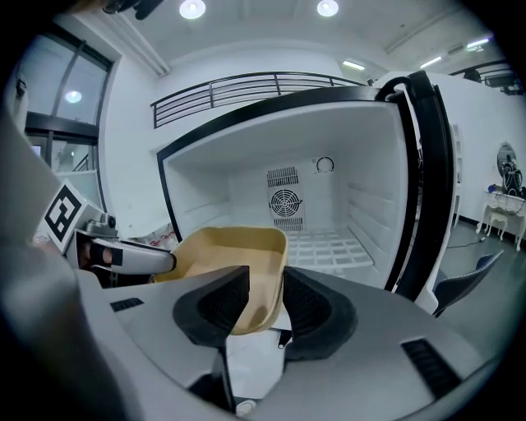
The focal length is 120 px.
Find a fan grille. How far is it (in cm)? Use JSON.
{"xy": [285, 202], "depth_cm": 34.8}
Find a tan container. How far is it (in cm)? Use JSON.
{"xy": [210, 249], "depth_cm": 18.6}
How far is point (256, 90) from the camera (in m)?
2.180
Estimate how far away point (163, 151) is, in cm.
19.1
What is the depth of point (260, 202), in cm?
38.6
